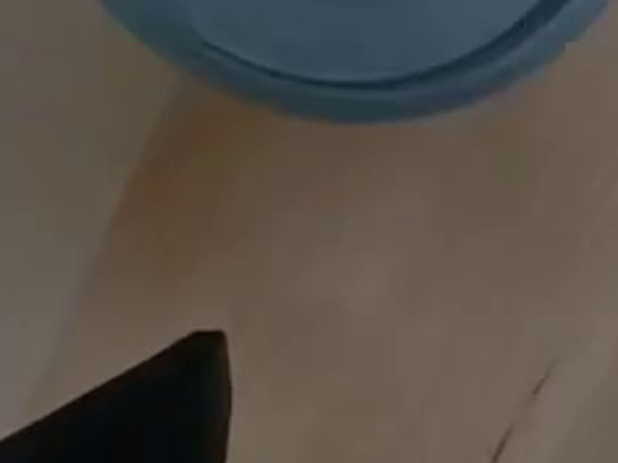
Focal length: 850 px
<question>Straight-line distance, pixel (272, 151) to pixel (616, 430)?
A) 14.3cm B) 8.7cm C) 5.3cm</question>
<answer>B</answer>
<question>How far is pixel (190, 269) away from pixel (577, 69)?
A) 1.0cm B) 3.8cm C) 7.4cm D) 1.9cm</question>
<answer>C</answer>
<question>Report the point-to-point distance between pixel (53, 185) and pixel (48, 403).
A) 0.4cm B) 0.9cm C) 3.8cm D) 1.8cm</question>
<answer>C</answer>
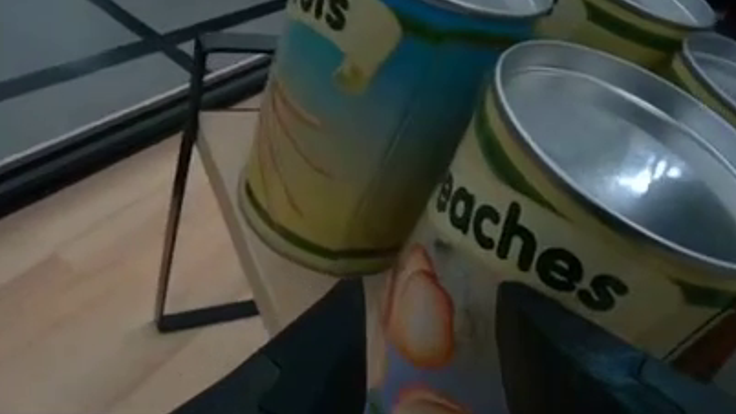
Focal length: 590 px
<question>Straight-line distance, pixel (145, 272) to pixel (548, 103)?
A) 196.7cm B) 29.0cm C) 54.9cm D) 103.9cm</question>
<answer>B</answer>
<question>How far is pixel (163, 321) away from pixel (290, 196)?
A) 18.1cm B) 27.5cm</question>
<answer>A</answer>
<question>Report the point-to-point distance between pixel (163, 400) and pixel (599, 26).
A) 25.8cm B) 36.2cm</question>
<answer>A</answer>
